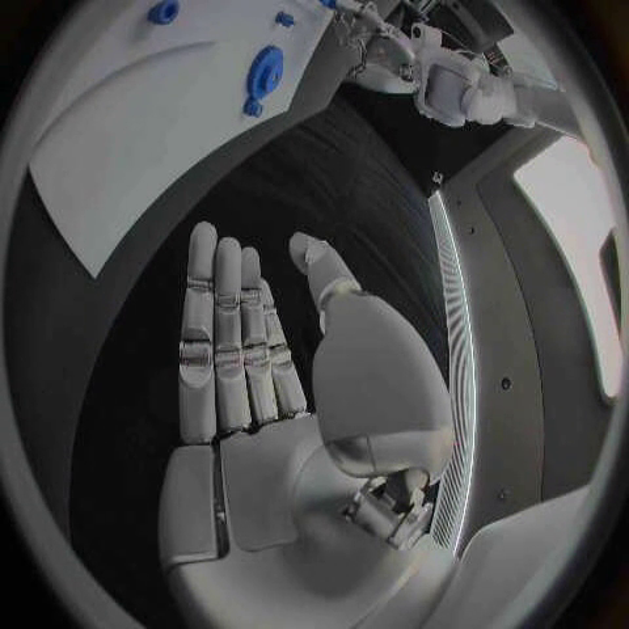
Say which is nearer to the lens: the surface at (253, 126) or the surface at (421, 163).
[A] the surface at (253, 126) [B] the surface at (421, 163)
[A]
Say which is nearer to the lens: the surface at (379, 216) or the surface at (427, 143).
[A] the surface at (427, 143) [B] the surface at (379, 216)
[B]
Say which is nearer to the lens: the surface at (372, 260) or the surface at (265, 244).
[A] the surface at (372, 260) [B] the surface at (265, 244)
[B]
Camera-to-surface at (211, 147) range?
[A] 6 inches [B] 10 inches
[A]
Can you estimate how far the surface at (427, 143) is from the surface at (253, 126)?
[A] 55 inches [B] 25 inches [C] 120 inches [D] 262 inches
[C]
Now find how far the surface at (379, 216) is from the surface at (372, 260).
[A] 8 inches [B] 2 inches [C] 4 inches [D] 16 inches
[D]
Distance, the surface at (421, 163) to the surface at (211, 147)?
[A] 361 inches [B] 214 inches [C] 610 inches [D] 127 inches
[D]
